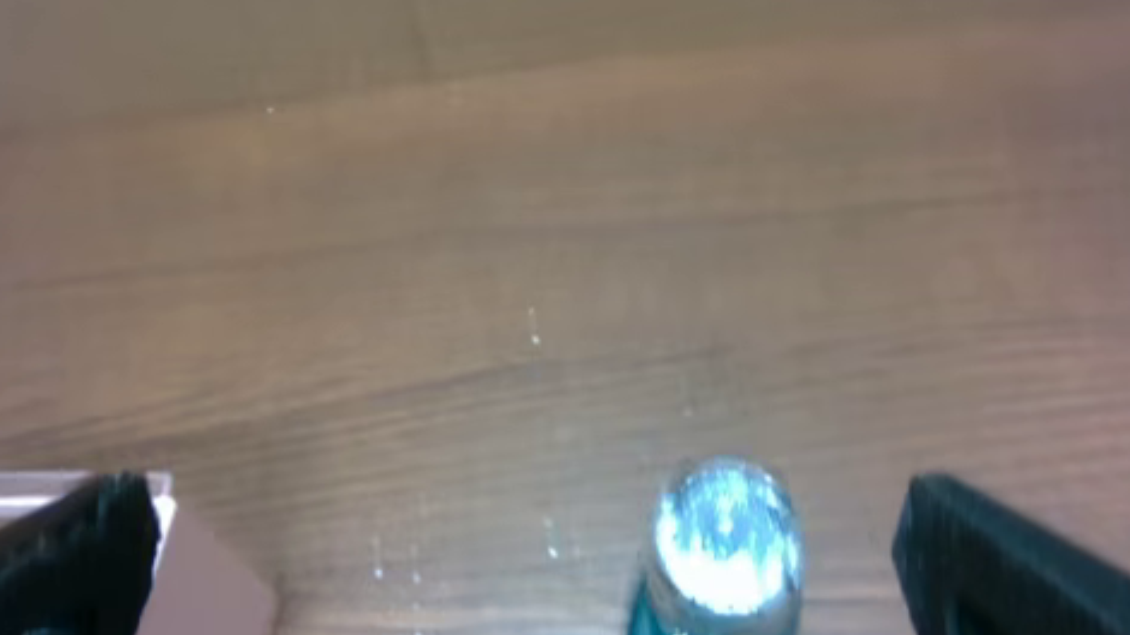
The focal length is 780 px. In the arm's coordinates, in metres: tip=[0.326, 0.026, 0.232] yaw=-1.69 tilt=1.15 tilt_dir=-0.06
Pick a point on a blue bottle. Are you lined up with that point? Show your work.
Blue bottle: at (729, 547)
Going straight down, the gripper lands: below the image
Offset right in the image ≈ 0.034 m
Offset up in the image ≈ 0.019 m
Image right, in the arm's axes = (cos(yaw), sin(yaw)) = (cos(-1.69), sin(-1.69)) = (-0.119, -0.993)
Image up, in the arm's axes = (-sin(yaw), cos(yaw)) = (0.993, -0.119)
Move = offset right × image right + offset up × image up = 0.034 × (-0.119, -0.993) + 0.019 × (0.993, -0.119) = (0.015, -0.036) m
New position = tip + move = (0.326, 0.026) + (0.015, -0.036) = (0.341, -0.010) m
Distance to move = √(0.015² + (-0.036)²) = 0.039 m
Lined up (within 0.02 m)? 0.039 ≥ 0.02, so no
